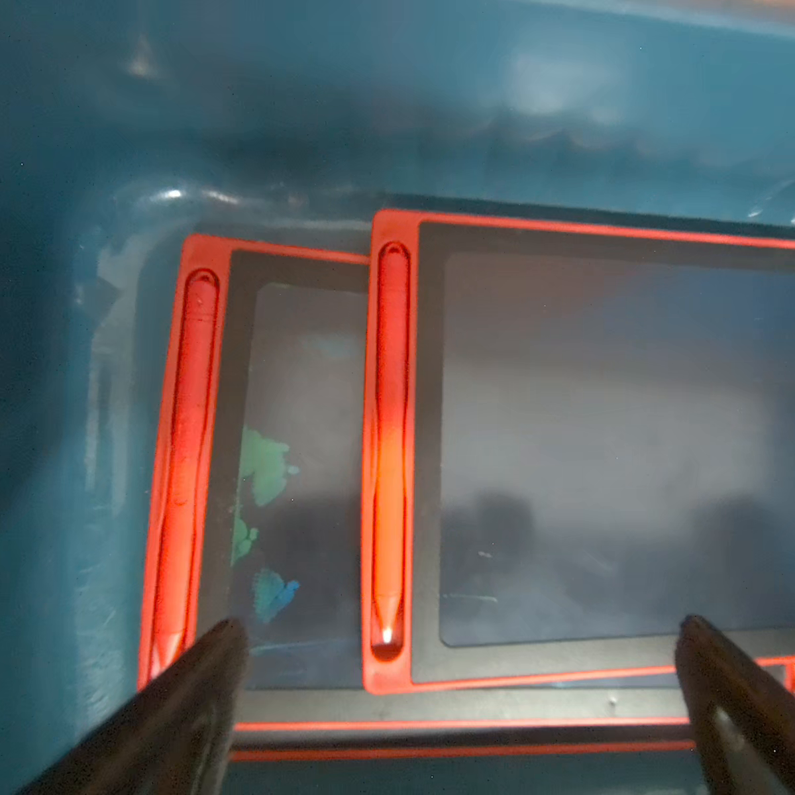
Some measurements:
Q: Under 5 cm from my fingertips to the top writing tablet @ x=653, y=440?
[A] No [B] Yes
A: A
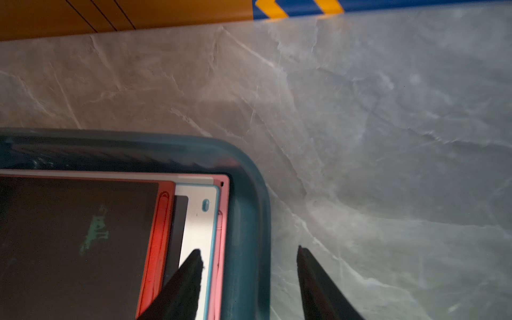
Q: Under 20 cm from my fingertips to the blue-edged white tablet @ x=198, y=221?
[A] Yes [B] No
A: A
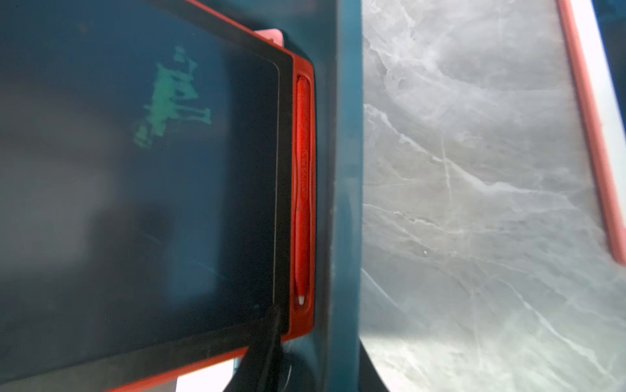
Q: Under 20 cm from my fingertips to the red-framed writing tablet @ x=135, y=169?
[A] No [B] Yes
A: B
